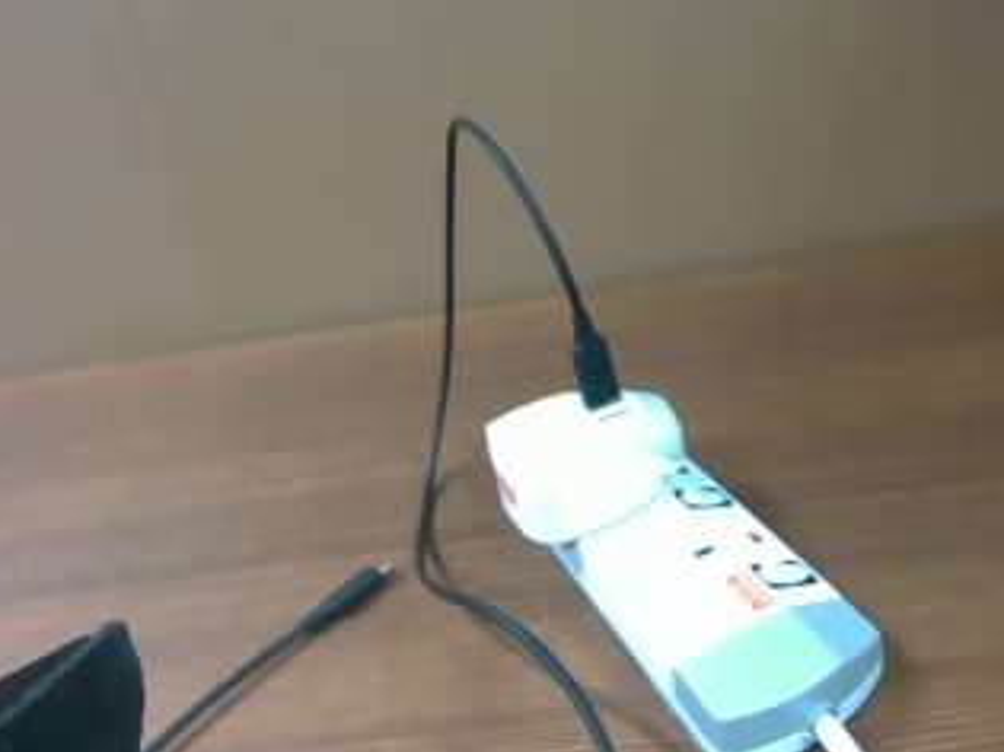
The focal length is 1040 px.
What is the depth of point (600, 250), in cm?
63.6
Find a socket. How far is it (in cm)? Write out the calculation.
Position in the image: (683, 581)
Edge pixels: (606, 622), (744, 509)
Span in pixels = √((744 − 606)² + (622 − 509)²) = 178 px
Physical span ≈ 6.5 cm
Distance from the camera = focal length × physical span / span in pixels = 1040 × 6.5 / 178 = 38.0 cm
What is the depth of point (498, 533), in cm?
42.6
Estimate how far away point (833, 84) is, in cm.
60.4
